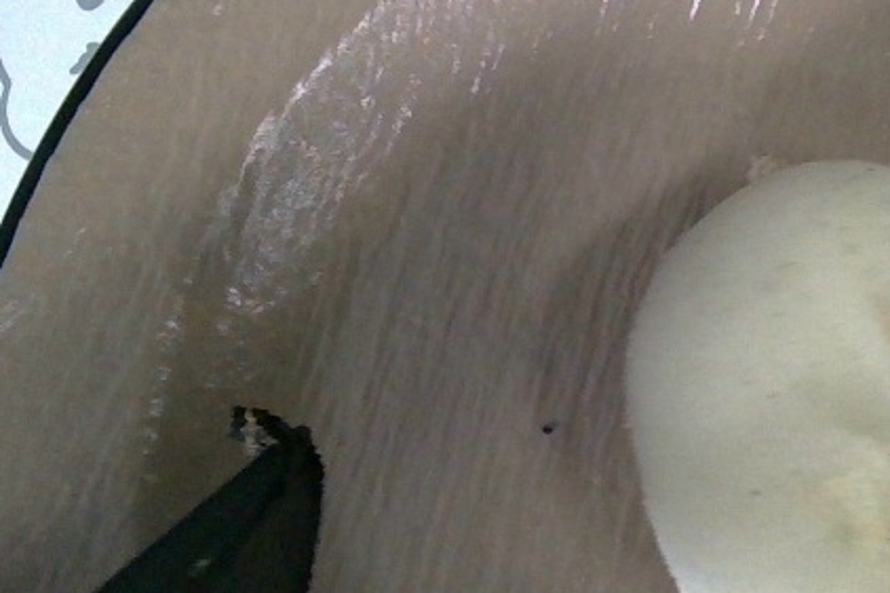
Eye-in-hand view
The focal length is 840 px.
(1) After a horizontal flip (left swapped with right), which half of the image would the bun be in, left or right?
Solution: left
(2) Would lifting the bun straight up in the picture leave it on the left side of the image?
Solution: no
